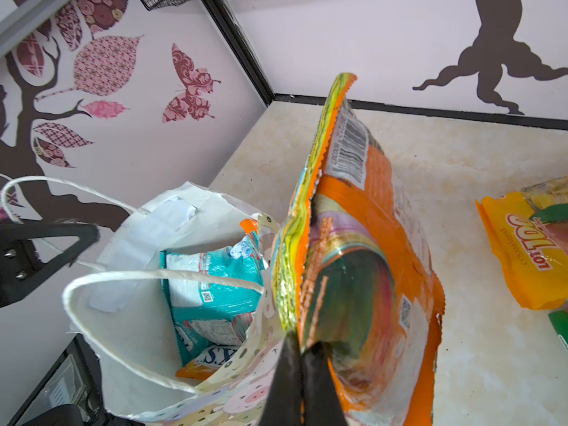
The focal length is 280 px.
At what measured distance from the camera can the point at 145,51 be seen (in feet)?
2.003

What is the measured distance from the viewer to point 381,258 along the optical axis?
10.3 cm

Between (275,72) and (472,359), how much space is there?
742 millimetres

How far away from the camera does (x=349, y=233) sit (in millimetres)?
96

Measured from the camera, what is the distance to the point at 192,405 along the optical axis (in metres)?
0.223

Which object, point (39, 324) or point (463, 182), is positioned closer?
point (463, 182)

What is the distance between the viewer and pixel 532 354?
30.5 centimetres

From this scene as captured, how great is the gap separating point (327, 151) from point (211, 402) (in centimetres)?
23.2

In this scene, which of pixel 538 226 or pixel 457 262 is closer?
pixel 538 226

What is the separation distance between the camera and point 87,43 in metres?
0.541

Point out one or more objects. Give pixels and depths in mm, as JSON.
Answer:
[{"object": "beige table", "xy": [494, 360], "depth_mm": 318}]

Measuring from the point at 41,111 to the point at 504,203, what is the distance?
0.780m

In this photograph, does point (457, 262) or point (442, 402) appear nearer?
point (442, 402)

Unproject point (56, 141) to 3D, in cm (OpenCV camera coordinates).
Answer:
(-44.7, -13.4, 56.2)

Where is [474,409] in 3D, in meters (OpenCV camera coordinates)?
(0.211, 0.201, 0.309)

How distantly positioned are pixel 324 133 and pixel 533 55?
1.629ft

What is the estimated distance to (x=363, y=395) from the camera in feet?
0.323

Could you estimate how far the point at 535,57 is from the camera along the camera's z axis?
1.257ft
